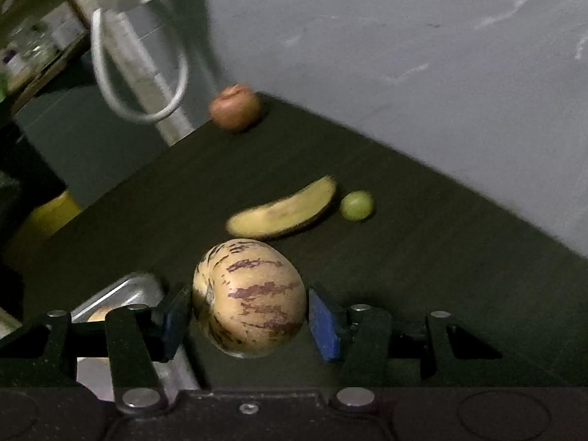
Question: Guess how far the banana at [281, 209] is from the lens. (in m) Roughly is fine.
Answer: Roughly 0.33 metres

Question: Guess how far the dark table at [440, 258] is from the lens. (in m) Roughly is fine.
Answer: Roughly 0.26 metres

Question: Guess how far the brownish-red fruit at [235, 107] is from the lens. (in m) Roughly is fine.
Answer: Roughly 0.48 metres

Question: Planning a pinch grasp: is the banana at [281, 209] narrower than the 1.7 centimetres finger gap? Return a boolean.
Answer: False

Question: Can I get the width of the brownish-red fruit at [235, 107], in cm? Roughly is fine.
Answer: Roughly 7 centimetres

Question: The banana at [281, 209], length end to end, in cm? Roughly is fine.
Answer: Roughly 11 centimetres

